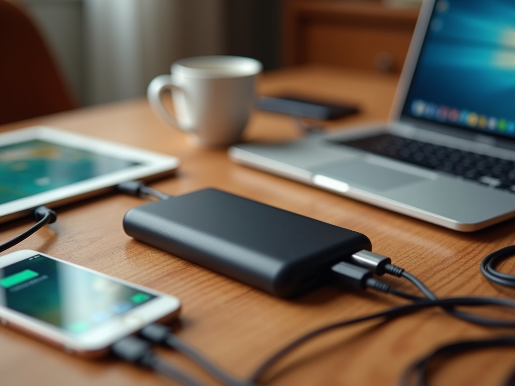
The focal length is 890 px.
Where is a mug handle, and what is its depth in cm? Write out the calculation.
Location: (157, 95)
Edge pixels: (158, 76), (167, 122)
Span in pixels = √((167 - 158)² + (122 - 76)²) = 47 px
Physical span ≈ 4.5 cm
Depth = focal length × physical span / span in pixels = 890 × 4.5 / 47 = 85.2 cm
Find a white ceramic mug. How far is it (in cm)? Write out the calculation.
Location: (208, 97)
Edge pixels: (151, 104), (254, 91)
Span in pixels = √((254 - 151)² + (104 - 91)²) = 104 px
Physical span ≈ 9.8 cm
Depth = focal length × physical span / span in pixels = 890 × 9.8 / 104 = 83.9 cm
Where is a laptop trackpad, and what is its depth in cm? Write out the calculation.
Location: (370, 176)
Edge pixels: (316, 171), (426, 179)
Span in pixels = √((426 - 316)² + (179 - 171)²) = 110 px
Physical span ≈ 9.1 cm
Depth = focal length × physical span / span in pixels = 890 × 9.1 / 110 = 73.6 cm
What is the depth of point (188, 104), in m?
0.84
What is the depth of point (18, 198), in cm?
68.2
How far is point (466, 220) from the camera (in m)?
0.64
